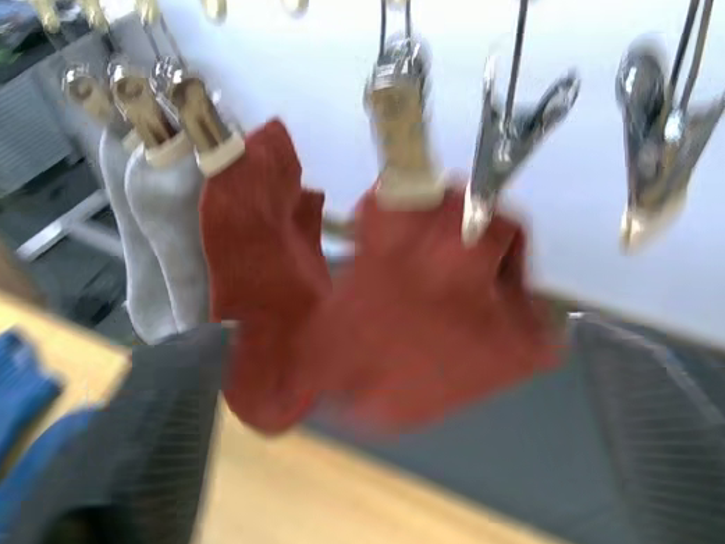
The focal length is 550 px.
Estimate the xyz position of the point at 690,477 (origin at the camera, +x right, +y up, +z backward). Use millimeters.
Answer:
(42, -27, -69)

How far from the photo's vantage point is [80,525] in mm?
60

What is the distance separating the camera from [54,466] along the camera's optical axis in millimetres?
66

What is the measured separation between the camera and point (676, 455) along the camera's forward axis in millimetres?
72

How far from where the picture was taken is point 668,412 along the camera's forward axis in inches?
2.94

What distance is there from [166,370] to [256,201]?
0.567ft

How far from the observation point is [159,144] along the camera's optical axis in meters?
0.244

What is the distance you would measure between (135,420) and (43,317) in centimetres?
41.6

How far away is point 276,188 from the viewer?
249 millimetres

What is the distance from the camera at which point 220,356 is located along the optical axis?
0.090m

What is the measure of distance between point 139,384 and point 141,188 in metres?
0.194

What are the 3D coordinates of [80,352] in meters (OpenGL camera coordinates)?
(-0.208, -0.059, -0.392)

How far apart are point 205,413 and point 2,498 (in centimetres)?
31.8

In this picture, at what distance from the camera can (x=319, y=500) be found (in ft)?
1.030

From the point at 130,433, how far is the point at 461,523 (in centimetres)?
27.8

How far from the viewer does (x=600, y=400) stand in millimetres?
94

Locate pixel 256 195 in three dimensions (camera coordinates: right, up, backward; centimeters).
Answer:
(-4.8, 3.4, -24.4)

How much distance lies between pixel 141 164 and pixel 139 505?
212mm
